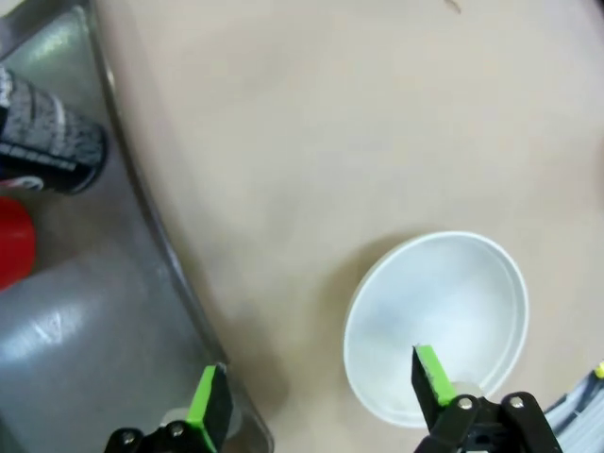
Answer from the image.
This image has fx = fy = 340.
[request] Which would the camera see as farther away: the can at (47, 142) or point (75, 295)?
[reply] point (75, 295)
[request] What's the camera's distance to the red cup at (11, 249)?
[reply] 15.8 cm
[request] Quick sanity check: point (224, 329) more than 40 cm out from the camera?
[reply] no
[request] how far is it the red cup at (11, 249) to the can at (47, 142)
[reply] 8.8 cm
